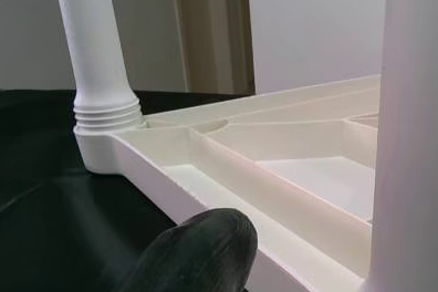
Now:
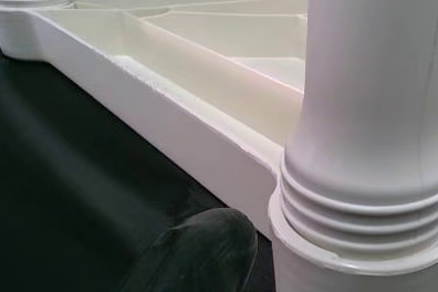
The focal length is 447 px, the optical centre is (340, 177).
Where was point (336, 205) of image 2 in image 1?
out of view
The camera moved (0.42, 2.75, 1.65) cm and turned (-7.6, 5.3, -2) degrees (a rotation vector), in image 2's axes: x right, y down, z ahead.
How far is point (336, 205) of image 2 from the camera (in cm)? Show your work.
In image 1: out of view, so can't triangulate
Depth by eye ≈ 9.5 cm
